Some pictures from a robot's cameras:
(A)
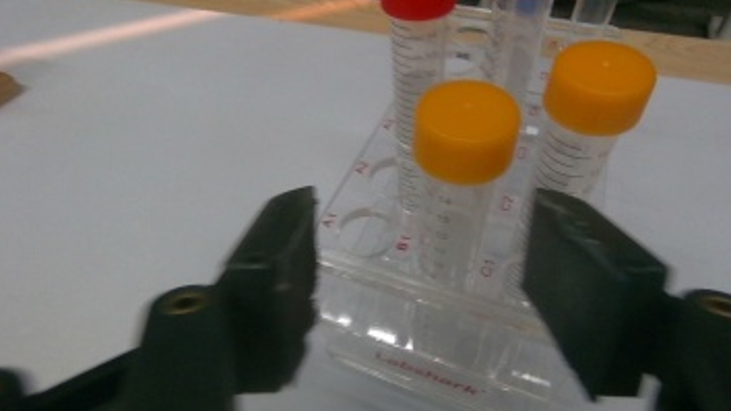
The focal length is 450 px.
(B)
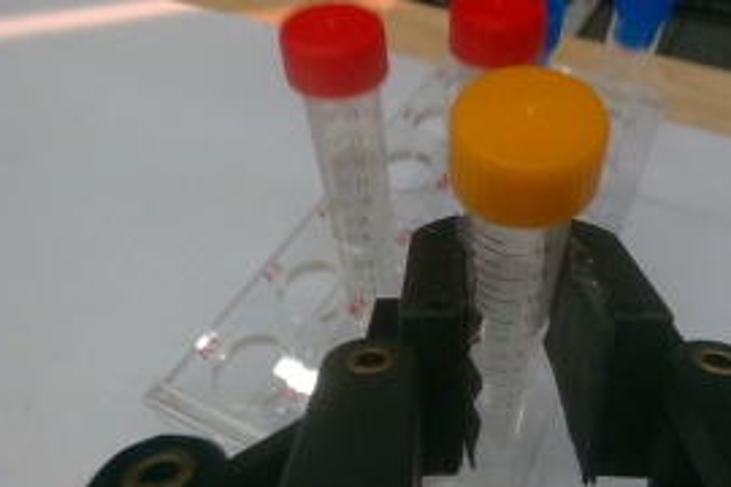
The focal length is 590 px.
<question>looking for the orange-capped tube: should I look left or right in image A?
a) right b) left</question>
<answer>a) right</answer>
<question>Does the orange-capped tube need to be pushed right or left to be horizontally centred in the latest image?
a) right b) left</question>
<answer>b) left</answer>
